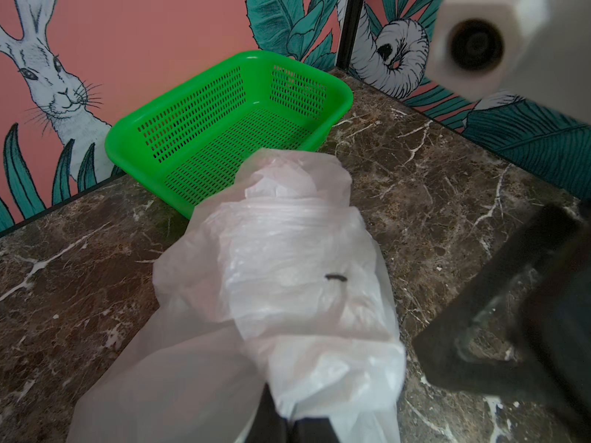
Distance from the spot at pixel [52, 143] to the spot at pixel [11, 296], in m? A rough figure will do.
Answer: about 0.21 meters
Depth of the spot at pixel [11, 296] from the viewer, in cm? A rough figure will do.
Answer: about 32 centimeters
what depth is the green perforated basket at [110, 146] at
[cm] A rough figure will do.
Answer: about 34 centimeters
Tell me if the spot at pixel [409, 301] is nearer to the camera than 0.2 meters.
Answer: no
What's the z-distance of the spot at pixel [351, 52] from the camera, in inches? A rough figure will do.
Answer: about 29 inches
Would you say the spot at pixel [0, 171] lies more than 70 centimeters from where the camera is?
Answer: no
